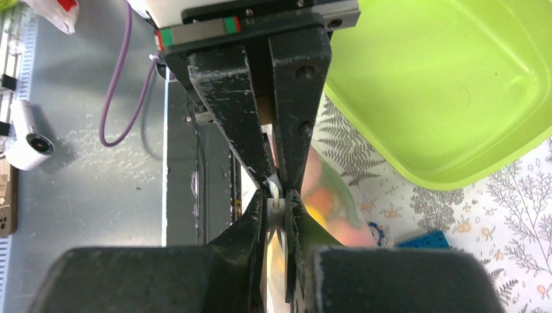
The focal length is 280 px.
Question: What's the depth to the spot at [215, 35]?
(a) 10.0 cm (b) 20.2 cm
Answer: (a) 10.0 cm

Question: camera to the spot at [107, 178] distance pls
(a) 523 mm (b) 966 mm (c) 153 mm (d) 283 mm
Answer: (a) 523 mm

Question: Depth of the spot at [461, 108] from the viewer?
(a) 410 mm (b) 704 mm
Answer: (a) 410 mm

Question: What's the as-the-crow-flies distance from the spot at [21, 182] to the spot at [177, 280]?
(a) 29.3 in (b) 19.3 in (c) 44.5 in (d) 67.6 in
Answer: (a) 29.3 in

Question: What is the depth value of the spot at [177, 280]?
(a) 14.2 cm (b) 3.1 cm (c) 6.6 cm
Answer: (b) 3.1 cm

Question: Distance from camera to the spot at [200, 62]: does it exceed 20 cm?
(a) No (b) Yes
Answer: (a) No

